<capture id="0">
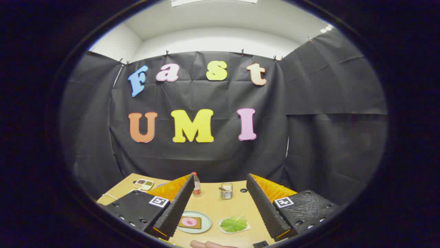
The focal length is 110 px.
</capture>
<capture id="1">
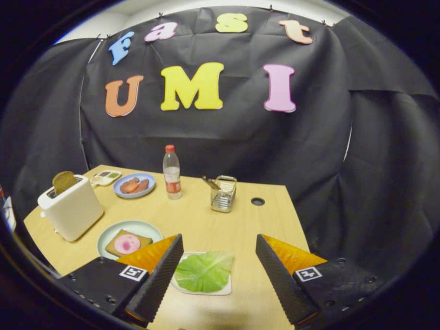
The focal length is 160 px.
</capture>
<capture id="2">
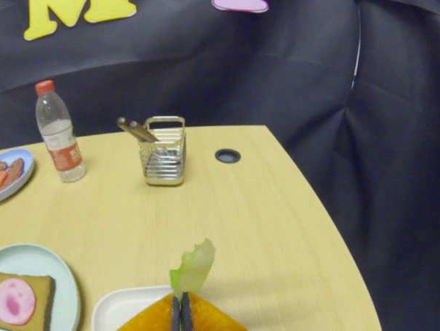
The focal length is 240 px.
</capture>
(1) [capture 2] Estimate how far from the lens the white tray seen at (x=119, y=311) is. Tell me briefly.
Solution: Close to 204 mm.
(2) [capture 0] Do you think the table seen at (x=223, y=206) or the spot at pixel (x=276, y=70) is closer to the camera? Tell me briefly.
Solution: The table seen at (x=223, y=206).
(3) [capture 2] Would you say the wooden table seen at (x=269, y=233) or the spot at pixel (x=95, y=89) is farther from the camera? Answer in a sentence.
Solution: The spot at pixel (x=95, y=89) is deeper.
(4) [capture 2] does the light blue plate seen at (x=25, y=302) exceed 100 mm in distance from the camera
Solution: yes
